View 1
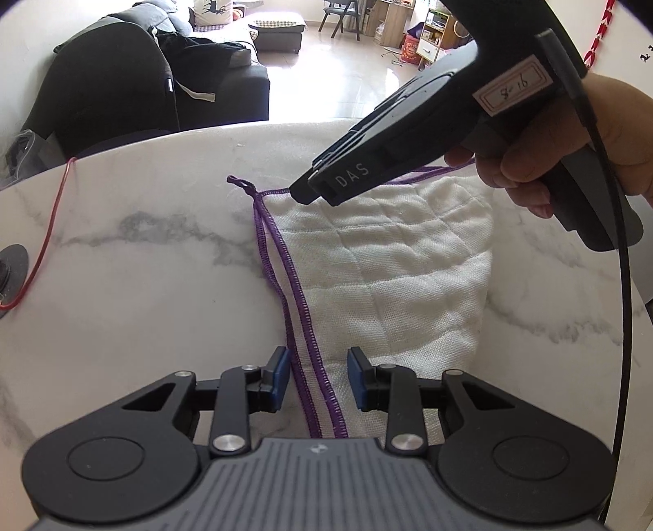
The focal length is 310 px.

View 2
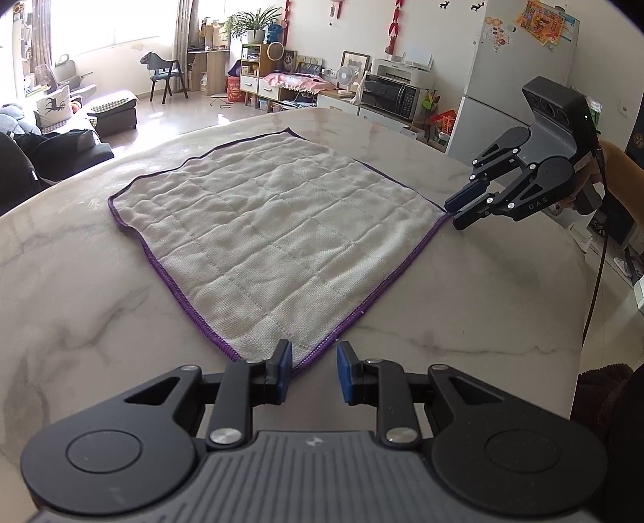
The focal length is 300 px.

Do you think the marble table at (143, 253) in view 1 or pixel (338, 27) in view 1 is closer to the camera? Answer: the marble table at (143, 253) in view 1
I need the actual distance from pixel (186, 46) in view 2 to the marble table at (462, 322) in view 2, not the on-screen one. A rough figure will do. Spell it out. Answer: five thousand eighty-three millimetres
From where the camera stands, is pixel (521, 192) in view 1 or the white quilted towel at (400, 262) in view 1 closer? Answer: pixel (521, 192) in view 1
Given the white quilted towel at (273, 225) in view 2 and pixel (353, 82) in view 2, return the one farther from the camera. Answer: pixel (353, 82) in view 2
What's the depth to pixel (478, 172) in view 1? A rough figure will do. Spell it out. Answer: one hundred forty-two millimetres
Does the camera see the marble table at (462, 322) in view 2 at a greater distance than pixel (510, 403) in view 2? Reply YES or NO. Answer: YES
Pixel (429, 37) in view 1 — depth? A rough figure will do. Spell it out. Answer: two thousand two hundred seventy-eight millimetres
